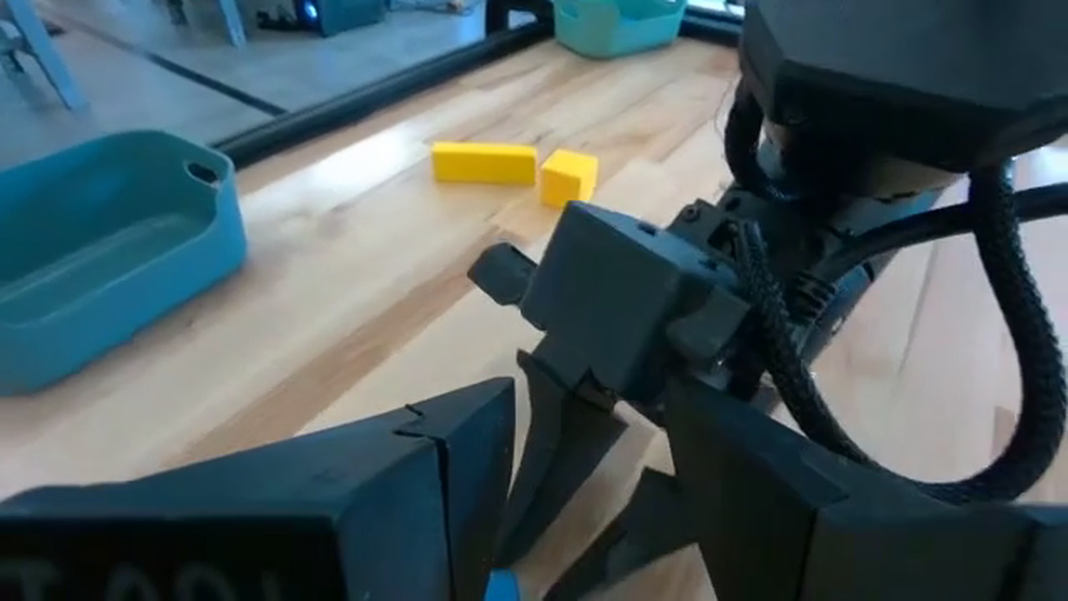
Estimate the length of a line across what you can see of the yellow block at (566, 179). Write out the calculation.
Real span ≈ 3.8 cm
Endpoints: (543, 179), (596, 179)
Apparent span = 596 - 543 = 53 px
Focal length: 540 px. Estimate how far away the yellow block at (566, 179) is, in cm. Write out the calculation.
Distance = focal length · real span / apparent span = 540 · 3.8 / 53 = 38.7 cm
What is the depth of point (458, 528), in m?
0.062
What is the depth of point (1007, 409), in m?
0.268
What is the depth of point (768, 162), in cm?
14.4
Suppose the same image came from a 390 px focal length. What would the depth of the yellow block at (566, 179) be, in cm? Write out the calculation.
Distance = focal length · real span / apparent span = 390 · 3.8 / 53 = 28.0 cm
